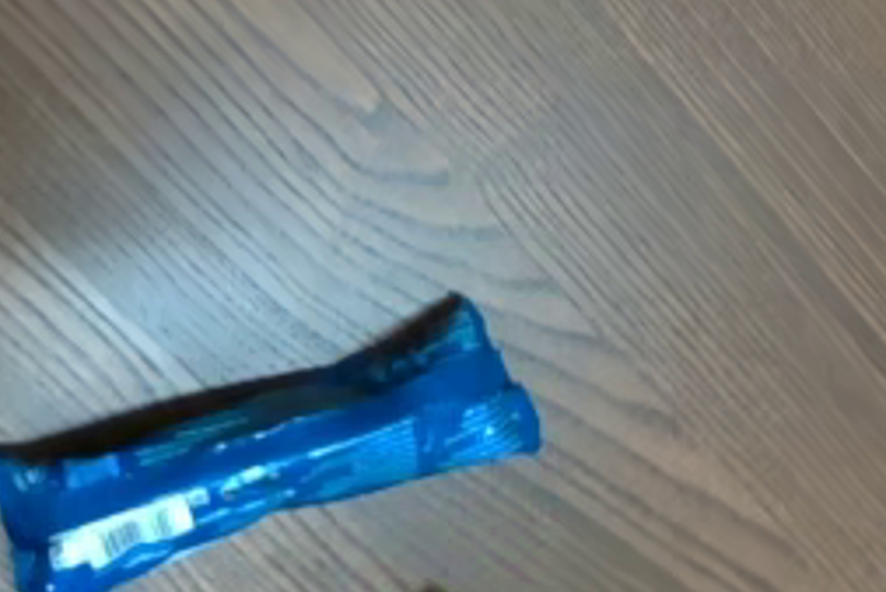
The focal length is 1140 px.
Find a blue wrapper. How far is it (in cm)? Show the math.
Pixel: (418, 411)
Edges: (12, 540), (503, 363)
Apparent size = √((503 − 12)² + (540 − 363)²) = 522 px
Physical size ≈ 18.2 cm
Depth = focal length × physical size ÷ apparent size = 1140 × 18.2 ÷ 522 = 39.7 cm
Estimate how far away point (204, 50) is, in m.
0.40
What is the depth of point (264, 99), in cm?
41.0
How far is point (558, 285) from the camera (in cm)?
45.0
